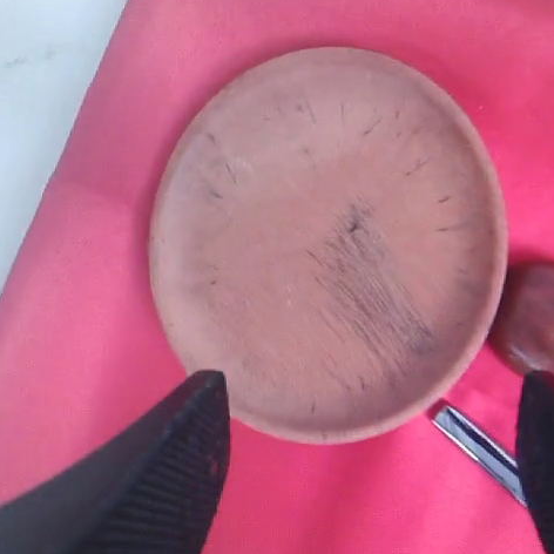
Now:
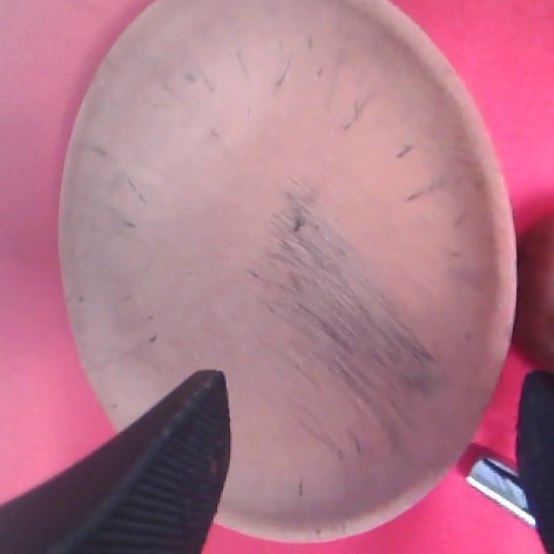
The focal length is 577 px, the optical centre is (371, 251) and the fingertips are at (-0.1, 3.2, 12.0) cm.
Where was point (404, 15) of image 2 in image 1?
[468, 119]
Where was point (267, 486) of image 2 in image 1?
[286, 402]
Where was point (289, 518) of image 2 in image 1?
[302, 425]
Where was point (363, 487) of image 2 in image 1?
[362, 413]
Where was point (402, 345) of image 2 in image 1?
[411, 323]
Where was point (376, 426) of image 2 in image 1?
[379, 374]
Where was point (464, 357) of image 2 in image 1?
[453, 337]
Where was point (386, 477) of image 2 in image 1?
[381, 407]
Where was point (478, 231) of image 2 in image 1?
[482, 260]
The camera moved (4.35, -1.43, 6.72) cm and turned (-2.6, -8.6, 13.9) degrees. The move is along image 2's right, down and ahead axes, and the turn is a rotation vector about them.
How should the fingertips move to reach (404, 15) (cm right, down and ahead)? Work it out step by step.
Match in image 1: (468, 119)
Lens distortion: small
Corrected for the turn = (468, 119) rotated by (2.6, 8.6, -13.9) degrees = (521, 55)
Parallax in x = 521 − 404 = 117 px
Pixels from centre = 521 − 371 = 150 px
Depth = (focal length × move right − pixels from centre × move ahead) ÷ parallax = (577 × 4.35 − 150 × 6.72) ÷ 117 = (2509.95 − 1008) ÷ 117 = 1501.95 ÷ 117 = 12.8 cm
Right of the camera = (x − centre x) × depth ÷ focal length = (404 − 371) × 12.8 ÷ 577 = 0.7 cm
Down from the camera = (y − centre y) × depth ÷ focal length = (15 − 251) × 12.8 ÷ 577 = -5.2 cm
Offset = (right, down, depth) − fingertips = (0.7, -5.2, 12.8) − (-0.1, 3.2, 12.0) = (0.8, -8.4, 0.8) cm
Would the fingertips close on that exact spot? no
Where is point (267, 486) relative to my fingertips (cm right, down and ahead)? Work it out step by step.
Match in image 1: (286, 402)
Lens distortion: small
Corrected for the turn = (286, 402) rotated by (2.6, 8.6, -13.9) degrees = (408, 379)
Parallax in x = 408 − 267 = 141 px
Pixels from centre = 408 − 371 = 37 px
Depth = (focal length × move right − pixels from centre × move ahead) ÷ parallax = (577 × 4.35 − 37 × 6.72) ÷ 141 = (2509.95 − 248.64) ÷ 141 = 2261.31 ÷ 141 = 16.0 cm
Right of the camera = (x − centre x) × depth ÷ focal length = (267 − 371) × 16.0 ÷ 577 = -2.9 cm
Down from the camera = (y − centre y) × depth ÷ focal length = (486 − 251) × 16.0 ÷ 577 = 6.5 cm
Offset = (right, down, depth) − fingertips = (-2.9, 6.5, 16.0) − (-0.1, 3.2, 12.0) = (-2.8, 3.3, 4.0) cm
Would the fingertips close on that exact spot? no
